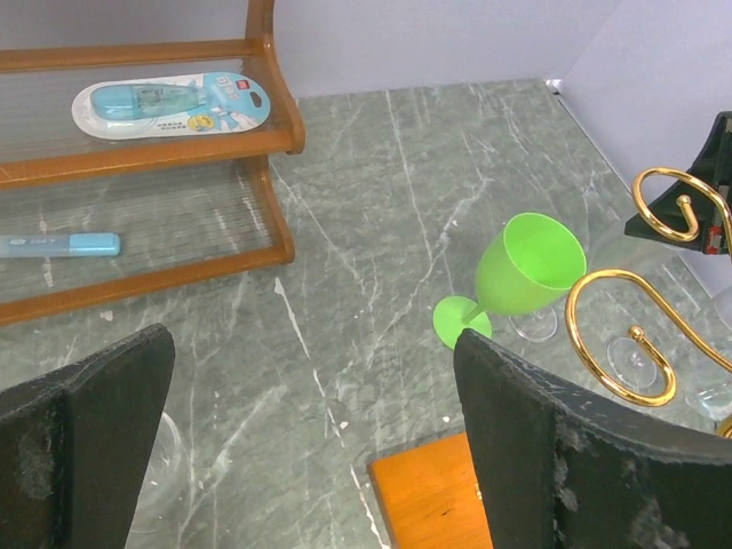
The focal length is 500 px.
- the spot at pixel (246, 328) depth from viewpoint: 20.0 inches.
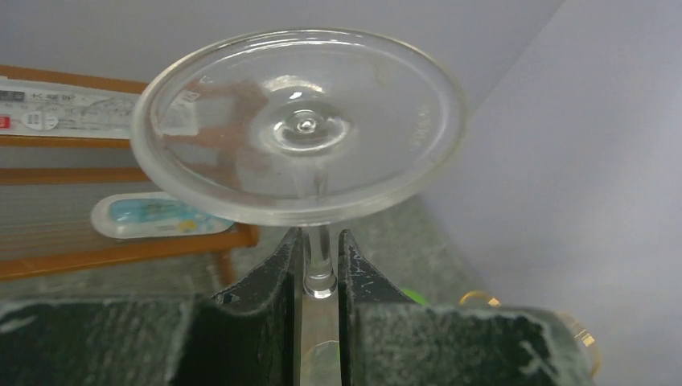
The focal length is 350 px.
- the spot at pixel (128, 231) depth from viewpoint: 15.9 inches.
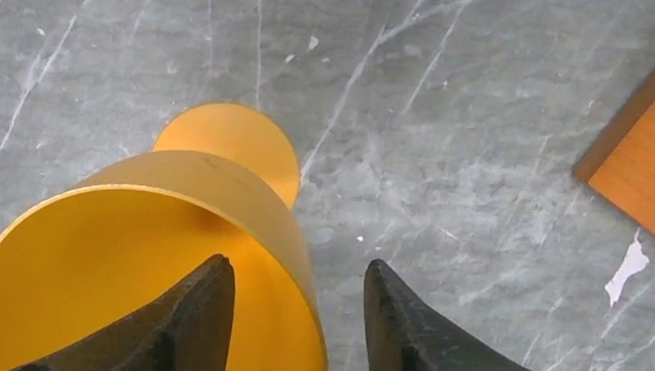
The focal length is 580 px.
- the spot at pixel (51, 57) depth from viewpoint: 10.6 inches.
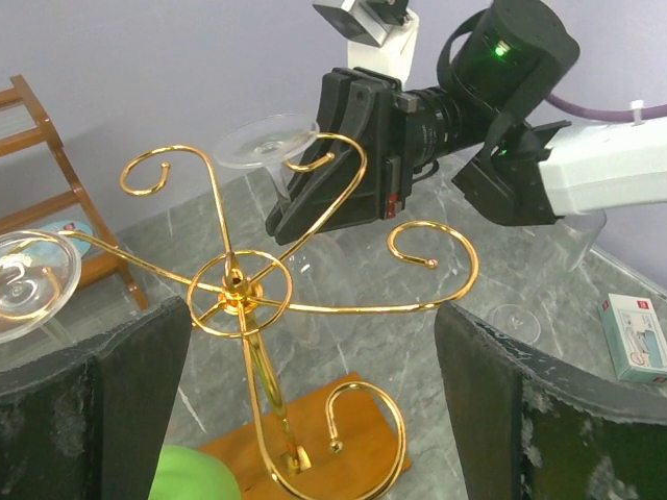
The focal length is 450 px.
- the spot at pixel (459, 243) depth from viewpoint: 27.7 inches.
